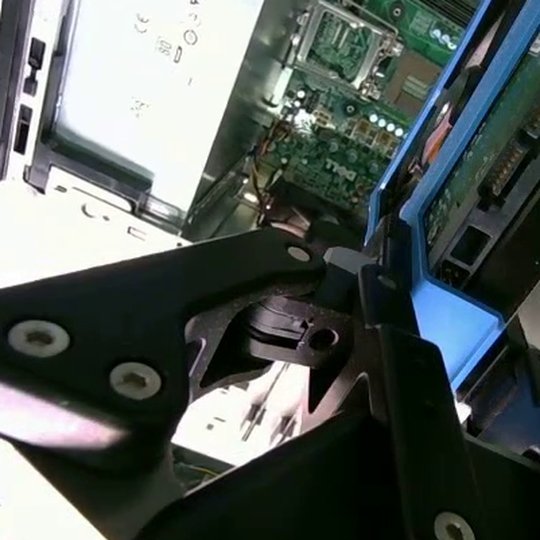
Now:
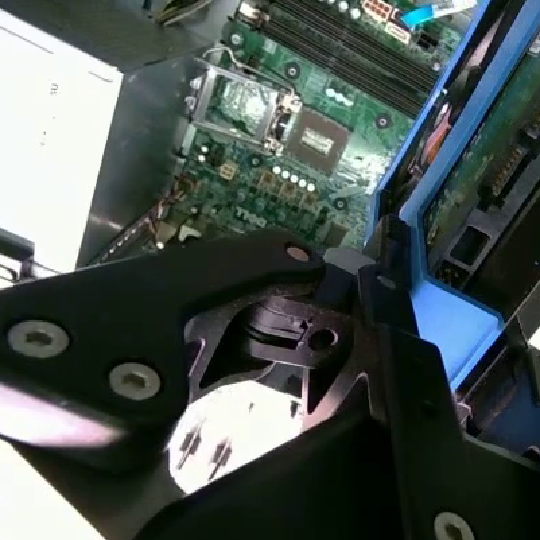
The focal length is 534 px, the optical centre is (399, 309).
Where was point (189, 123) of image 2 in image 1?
[283, 68]
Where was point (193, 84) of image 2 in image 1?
[300, 20]
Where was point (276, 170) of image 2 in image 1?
[373, 118]
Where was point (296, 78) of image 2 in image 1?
[401, 19]
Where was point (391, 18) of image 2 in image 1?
out of view
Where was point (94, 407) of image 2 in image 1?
on the gripper
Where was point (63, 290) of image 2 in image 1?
on the gripper
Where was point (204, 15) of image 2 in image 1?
out of view
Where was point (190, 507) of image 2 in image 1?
on the gripper
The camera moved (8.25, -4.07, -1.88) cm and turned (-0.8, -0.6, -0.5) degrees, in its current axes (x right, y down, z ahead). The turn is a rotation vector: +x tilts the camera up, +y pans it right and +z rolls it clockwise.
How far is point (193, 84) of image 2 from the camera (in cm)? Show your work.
In image 1: (300, 20)
Lens distortion: small
With the camera's turn undone = (300, 20) rotated by (0.8, 0.6, 0.5) degrees = (308, 10)
Shift in x = 308 - 193 = 115 px
Pixels from centre = 308 - 399 = -91 px
Depth = (focal length * move right - pixels from centre * move ahead) / shift = (534 * 8.25 - (-91) * (-1.88)) / 115 = (4405.5 - 171.08) / 115 = 4234.42 / 115 = 36.8 cm
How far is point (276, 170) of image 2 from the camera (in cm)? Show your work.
In image 1: (373, 118)
Lens distortion: small
With the camera's turn undone = (373, 118) rotated by (0.8, 0.6, 0.5) degrees = (380, 109)
Shift in x = 380 - 276 = 104 px
Pixels from centre = 380 - 399 = -19 px
Depth = (focal length * move right - pixels from centre * move ahead) / shift = (534 * 8.25 - (-19) * (-1.88)) / 104 = (4405.5 - 35.72) / 104 = 4369.78 / 104 = 42.0 cm
